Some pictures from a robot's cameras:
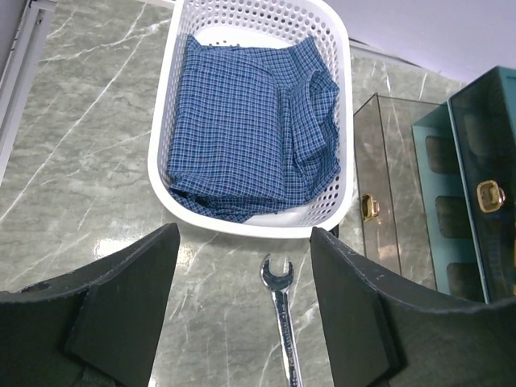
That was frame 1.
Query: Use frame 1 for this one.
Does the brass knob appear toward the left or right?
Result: Right.
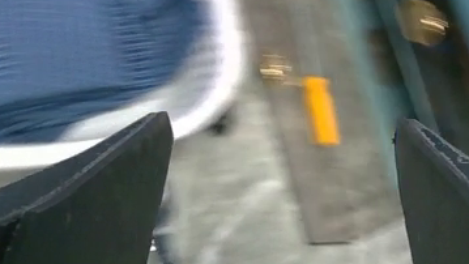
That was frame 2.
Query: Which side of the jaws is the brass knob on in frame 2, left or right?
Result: Right.
